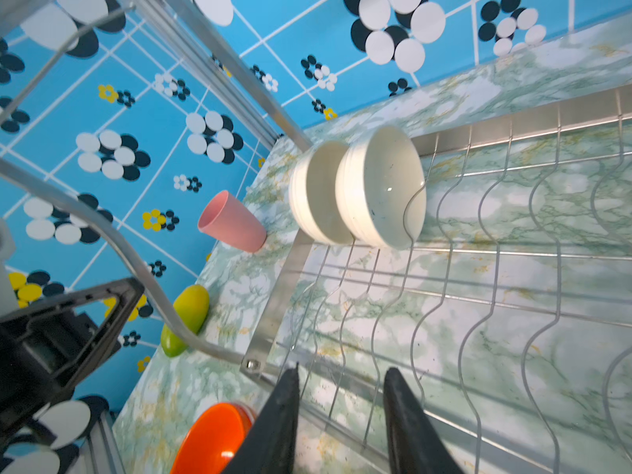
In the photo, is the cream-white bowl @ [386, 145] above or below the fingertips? Above
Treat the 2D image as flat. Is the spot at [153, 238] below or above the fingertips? Above
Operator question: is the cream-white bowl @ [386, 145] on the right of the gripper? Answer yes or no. Yes
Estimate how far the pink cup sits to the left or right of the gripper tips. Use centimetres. 18.6 cm to the left
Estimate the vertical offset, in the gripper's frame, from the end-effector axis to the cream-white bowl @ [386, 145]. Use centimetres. 4.3 cm up
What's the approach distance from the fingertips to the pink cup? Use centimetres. 35.6 cm
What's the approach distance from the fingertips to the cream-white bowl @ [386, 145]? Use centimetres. 20.5 cm
